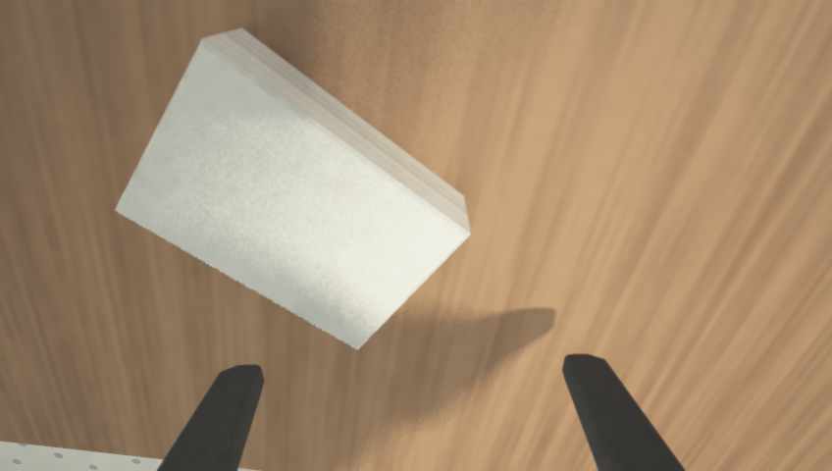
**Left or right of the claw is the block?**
From what I can see, left.

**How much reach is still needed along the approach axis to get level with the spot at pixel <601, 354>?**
Approximately 13 millimeters.

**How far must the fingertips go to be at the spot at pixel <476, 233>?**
The gap is 27 millimeters.

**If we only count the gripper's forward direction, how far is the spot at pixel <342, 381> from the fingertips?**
Approx. 15 millimeters.

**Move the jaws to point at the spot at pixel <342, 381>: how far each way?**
You'd go 16 millimeters to the left and 19 millimeters down.

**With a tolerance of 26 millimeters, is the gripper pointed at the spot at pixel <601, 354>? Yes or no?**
no

